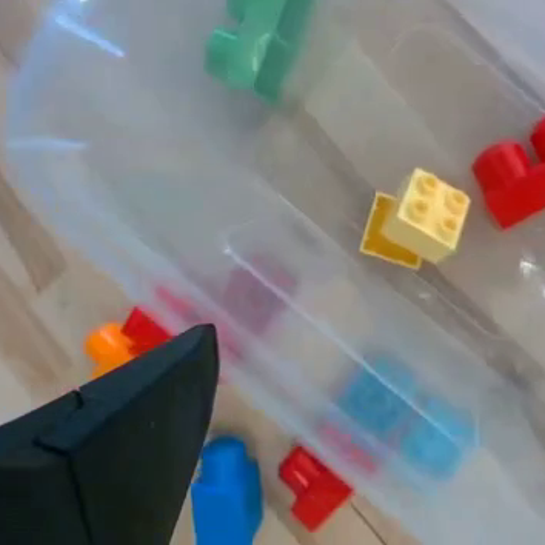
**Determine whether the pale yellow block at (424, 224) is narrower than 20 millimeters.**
No

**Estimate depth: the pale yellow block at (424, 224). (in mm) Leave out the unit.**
231

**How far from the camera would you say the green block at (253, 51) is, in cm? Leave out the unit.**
25.4

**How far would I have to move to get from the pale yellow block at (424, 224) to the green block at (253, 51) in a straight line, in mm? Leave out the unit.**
124

